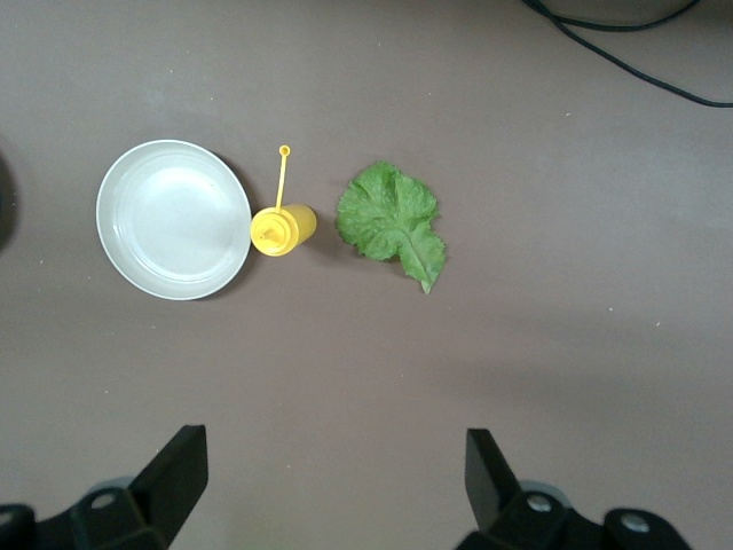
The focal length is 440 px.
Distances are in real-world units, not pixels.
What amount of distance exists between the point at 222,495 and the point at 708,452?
68.1 centimetres

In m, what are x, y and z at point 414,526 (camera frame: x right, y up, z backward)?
(0.065, -0.362, -0.638)

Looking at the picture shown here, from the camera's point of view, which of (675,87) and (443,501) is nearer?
(675,87)

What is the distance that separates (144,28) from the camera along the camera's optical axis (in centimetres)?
53.2

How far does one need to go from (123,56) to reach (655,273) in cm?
71.5

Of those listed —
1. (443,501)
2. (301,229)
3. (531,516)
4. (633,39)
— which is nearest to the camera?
(531,516)

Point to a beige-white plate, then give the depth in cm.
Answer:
(173, 221), 56.6 cm

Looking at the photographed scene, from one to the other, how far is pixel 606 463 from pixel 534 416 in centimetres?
12.4

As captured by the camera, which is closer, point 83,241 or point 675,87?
point 675,87

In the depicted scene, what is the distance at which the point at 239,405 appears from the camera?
0.616 m

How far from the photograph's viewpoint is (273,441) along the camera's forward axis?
2.046 feet

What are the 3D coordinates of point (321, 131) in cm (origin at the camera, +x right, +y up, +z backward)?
(-5.9, 17.9, -54.4)

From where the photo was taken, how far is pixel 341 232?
1.835ft

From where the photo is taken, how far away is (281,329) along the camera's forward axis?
1.944 feet

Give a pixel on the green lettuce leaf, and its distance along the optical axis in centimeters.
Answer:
(391, 221), 54.8 centimeters

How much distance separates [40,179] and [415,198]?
19.12 inches

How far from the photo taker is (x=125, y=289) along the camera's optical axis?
0.593 meters

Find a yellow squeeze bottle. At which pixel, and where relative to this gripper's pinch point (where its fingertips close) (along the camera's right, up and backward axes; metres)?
[280, 227], offset (-0.073, 0.106, -0.251)

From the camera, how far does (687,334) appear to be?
22.35 inches

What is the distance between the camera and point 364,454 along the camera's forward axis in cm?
62.0
